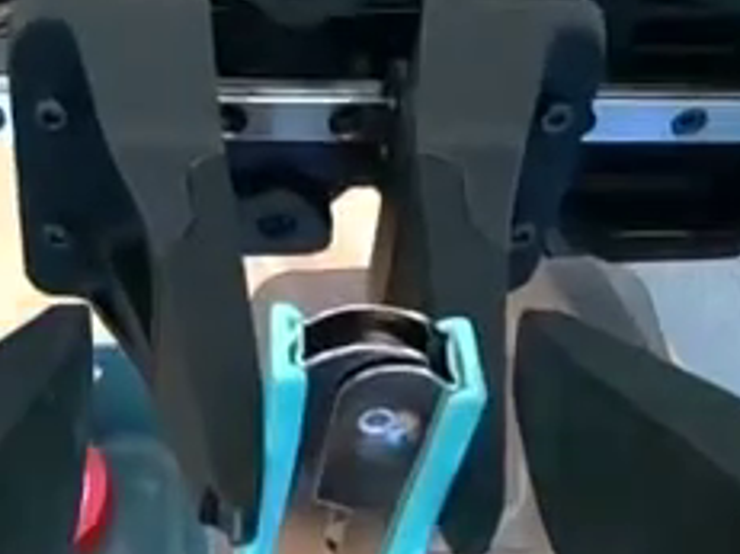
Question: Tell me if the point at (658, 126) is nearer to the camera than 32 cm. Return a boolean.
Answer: true

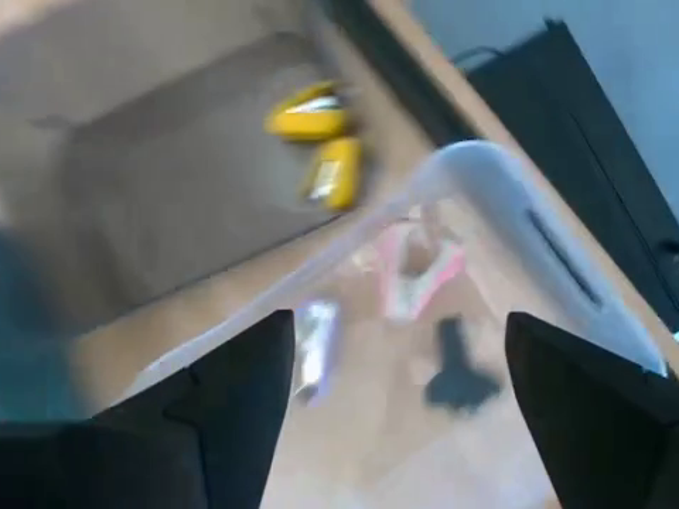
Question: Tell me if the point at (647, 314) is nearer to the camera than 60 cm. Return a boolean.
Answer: true

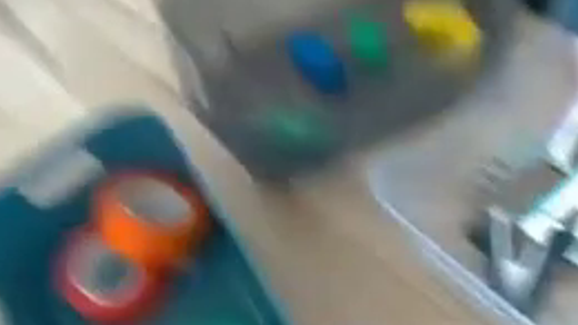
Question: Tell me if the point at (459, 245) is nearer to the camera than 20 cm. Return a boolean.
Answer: false

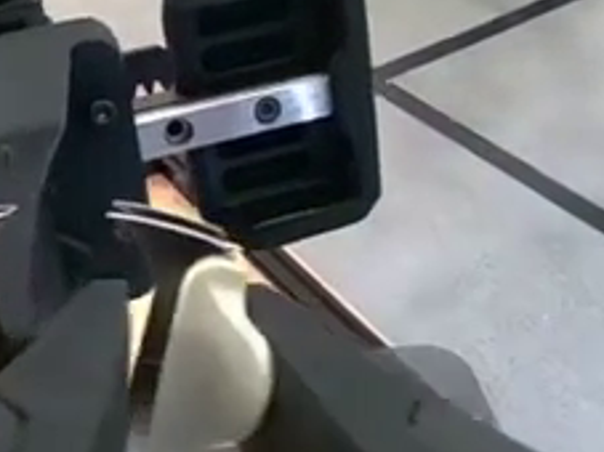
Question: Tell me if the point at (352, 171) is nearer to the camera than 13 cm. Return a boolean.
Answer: false

